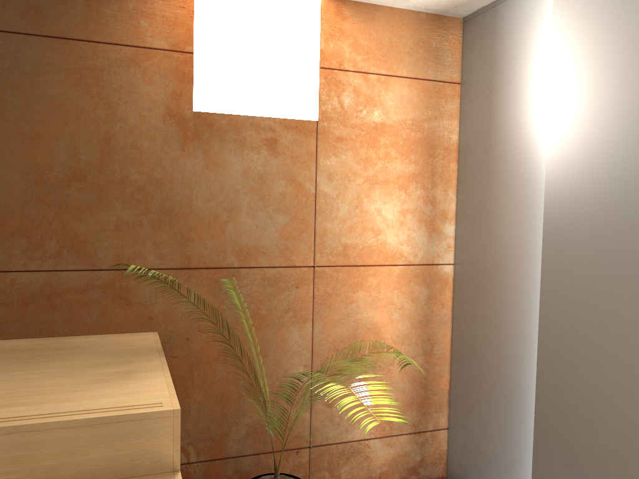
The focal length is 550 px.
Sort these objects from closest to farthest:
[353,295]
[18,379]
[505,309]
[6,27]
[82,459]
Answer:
[82,459]
[18,379]
[6,27]
[505,309]
[353,295]

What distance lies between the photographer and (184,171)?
2.50 m

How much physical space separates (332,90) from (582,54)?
3.72 feet

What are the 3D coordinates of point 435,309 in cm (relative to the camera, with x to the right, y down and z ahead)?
(63, 38, 300)

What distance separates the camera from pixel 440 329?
3015 mm

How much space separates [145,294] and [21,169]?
0.72 m

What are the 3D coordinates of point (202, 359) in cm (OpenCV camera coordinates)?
(-55, 56, 258)

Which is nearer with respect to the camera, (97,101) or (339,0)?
(97,101)

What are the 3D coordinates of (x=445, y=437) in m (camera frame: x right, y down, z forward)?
(0.70, 1.10, 3.07)

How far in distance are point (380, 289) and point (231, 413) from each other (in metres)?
0.96

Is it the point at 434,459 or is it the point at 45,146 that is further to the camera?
the point at 434,459

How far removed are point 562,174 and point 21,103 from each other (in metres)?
2.18

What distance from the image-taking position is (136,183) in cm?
243

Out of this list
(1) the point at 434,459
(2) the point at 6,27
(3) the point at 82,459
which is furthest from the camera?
(1) the point at 434,459

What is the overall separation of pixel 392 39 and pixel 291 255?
3.97ft

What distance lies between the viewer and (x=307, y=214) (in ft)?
8.90

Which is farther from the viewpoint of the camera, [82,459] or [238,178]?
[238,178]

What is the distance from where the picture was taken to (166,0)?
2.43m

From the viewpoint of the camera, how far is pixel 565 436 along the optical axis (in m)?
2.11

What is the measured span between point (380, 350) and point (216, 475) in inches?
39.6

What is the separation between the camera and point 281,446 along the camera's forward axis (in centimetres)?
274

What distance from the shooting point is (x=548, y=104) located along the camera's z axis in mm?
2352

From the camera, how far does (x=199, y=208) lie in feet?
8.32
